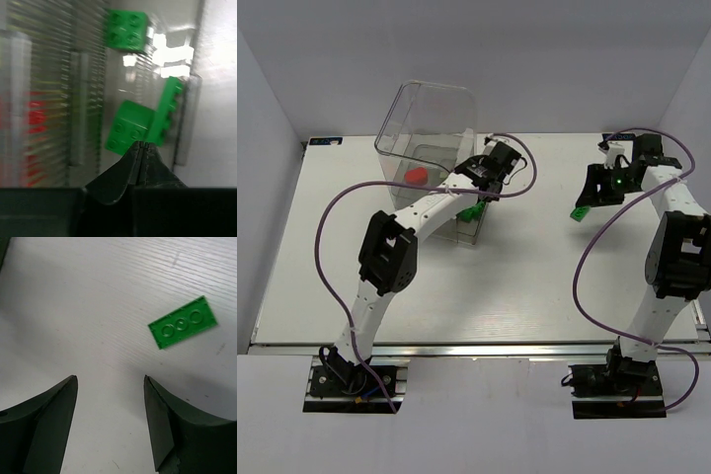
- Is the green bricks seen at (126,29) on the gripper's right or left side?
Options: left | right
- left
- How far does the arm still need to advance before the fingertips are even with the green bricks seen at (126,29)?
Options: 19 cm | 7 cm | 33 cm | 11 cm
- 11 cm
